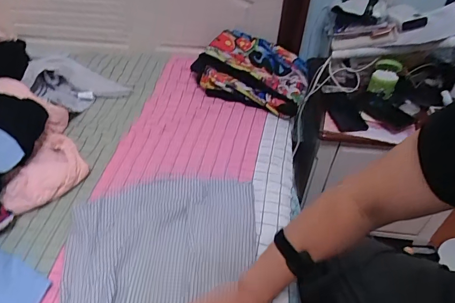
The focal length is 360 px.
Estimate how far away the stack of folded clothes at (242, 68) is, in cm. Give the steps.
Edge pixels: (198, 56), (307, 88)
Real span ≈ 32.9 cm
Apparent span = √((307 - 198)² + (88 - 56)²) = 114 px
Distance from the camera = focal length × real span / apparent span = 360 × 32.9 / 114 = 103.9 cm
